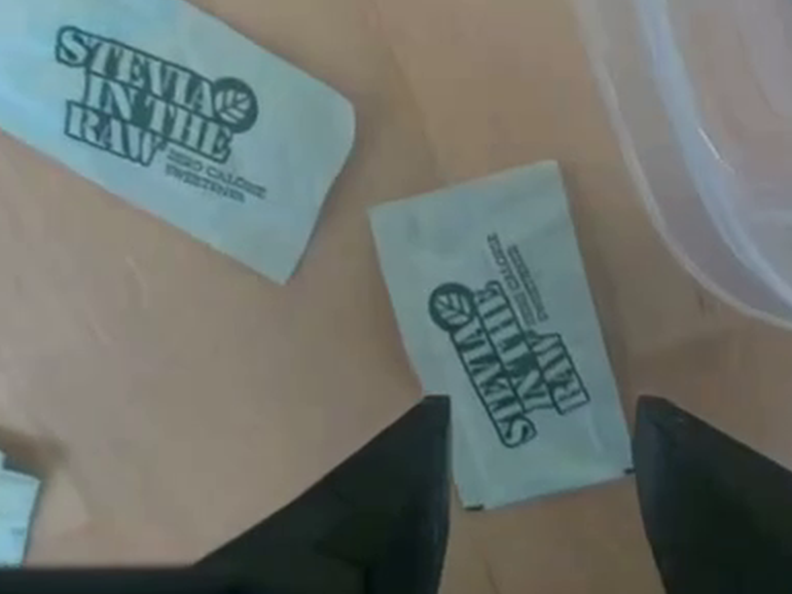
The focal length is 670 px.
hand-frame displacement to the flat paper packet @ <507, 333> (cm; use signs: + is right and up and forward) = [-0.7, 1.1, 1.4]
